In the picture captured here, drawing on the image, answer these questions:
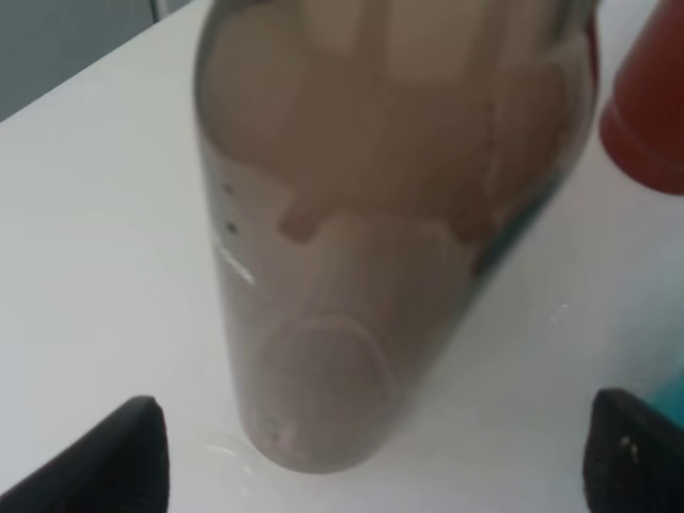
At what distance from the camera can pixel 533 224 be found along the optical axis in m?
0.286

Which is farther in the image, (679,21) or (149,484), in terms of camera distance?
(679,21)

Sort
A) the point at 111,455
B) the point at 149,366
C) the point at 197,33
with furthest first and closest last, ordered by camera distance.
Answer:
the point at 197,33
the point at 149,366
the point at 111,455

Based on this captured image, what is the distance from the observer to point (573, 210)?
292mm

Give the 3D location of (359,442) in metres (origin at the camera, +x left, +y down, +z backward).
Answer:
(-0.007, 0.067, -0.230)

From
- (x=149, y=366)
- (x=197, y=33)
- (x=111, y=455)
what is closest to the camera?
(x=111, y=455)

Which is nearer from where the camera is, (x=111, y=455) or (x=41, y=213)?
(x=111, y=455)

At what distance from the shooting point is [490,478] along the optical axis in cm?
22.8

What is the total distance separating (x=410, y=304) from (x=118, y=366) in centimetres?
11.2

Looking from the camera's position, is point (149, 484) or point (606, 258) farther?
point (606, 258)

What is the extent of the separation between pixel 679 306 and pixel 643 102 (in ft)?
0.281

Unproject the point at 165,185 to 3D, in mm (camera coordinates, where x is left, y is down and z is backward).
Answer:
(76, -29, -281)

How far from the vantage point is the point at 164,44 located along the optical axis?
324 mm

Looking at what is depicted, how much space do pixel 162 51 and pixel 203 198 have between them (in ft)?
0.299

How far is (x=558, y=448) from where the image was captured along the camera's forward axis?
23.6cm

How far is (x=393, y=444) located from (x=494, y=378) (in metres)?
0.047

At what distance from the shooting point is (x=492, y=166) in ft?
0.974

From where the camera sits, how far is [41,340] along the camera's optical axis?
241 mm

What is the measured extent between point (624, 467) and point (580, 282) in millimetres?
189

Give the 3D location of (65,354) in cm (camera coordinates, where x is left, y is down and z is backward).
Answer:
(10.0, 3.7, -23.9)

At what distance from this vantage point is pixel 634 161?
11.62 inches

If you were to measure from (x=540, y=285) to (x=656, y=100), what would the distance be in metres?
0.087

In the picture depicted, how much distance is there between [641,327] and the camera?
0.265 meters
